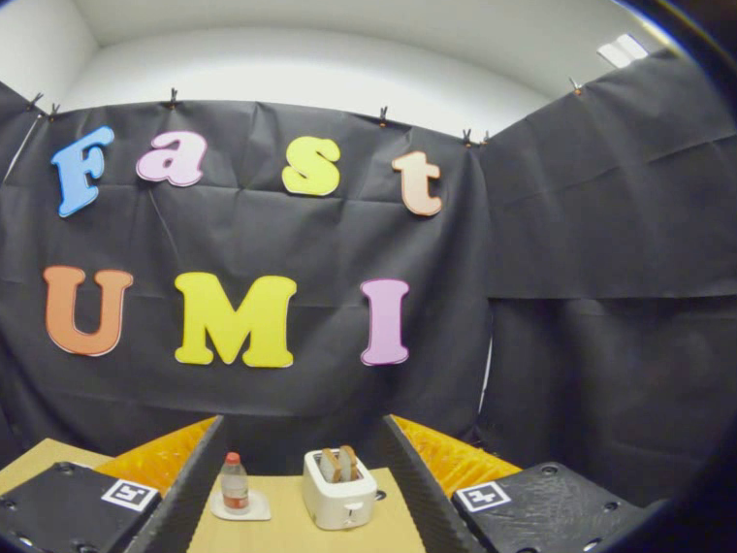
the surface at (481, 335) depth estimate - 103.5 centimeters.
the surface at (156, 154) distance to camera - 78.3 centimeters.
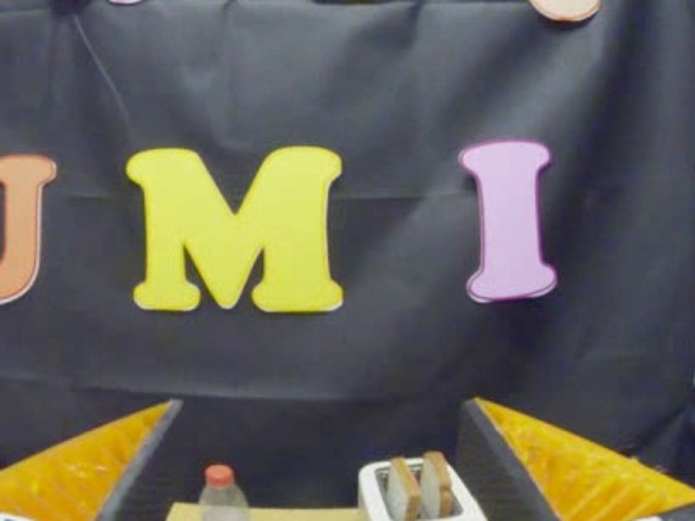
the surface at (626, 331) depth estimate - 89.7 centimeters.
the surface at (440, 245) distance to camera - 87.7 centimeters.
